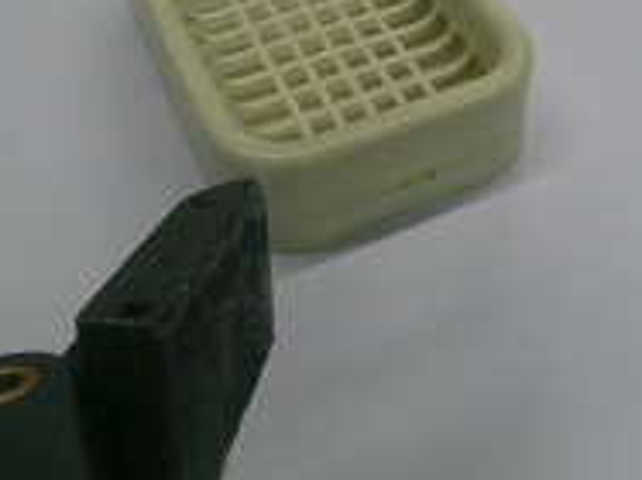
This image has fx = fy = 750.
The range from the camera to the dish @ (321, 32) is 21 cm.
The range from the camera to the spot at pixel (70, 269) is 19 cm.
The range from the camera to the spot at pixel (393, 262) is 18 cm.
